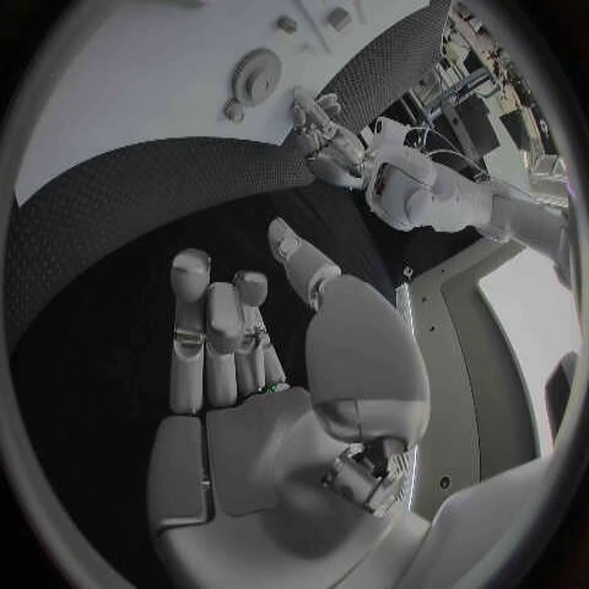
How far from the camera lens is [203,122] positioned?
13.2 centimetres

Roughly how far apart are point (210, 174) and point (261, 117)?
4.25 inches

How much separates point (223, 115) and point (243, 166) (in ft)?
0.419

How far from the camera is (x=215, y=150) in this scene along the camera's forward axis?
0.613 ft

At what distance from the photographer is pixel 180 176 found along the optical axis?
17.4 centimetres

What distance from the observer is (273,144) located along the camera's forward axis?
27.1 centimetres

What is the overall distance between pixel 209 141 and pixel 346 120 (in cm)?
40.2

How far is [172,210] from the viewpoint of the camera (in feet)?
0.696

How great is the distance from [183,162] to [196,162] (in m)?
0.023

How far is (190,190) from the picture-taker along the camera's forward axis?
21.5 centimetres

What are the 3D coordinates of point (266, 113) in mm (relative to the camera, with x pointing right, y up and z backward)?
(-34, 212, -187)

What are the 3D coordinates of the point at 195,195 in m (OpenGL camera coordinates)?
(-0.160, 0.132, -0.234)

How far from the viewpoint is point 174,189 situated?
185 mm

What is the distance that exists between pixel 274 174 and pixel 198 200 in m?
0.219

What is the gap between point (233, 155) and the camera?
0.734ft

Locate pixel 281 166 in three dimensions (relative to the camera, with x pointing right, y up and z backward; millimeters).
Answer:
(-22, 261, -376)

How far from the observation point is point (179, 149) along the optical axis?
13.9 centimetres

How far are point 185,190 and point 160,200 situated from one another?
0.145ft
